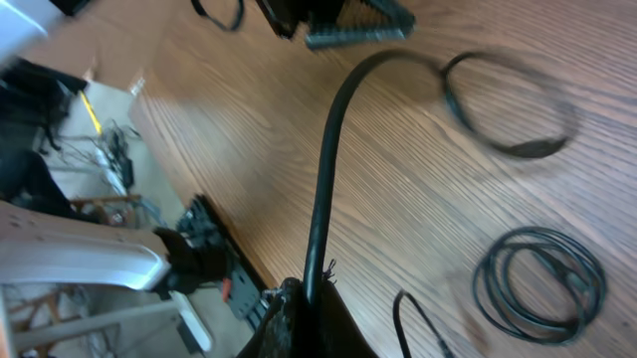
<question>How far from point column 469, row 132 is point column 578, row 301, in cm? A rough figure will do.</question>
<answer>21</answer>
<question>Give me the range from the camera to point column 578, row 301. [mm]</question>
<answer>315</answer>
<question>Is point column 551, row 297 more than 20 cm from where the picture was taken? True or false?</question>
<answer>true</answer>
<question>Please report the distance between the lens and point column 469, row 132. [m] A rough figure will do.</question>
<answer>0.39</answer>
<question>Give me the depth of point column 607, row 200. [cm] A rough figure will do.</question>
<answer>31</answer>
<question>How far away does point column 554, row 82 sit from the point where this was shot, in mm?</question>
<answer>347</answer>
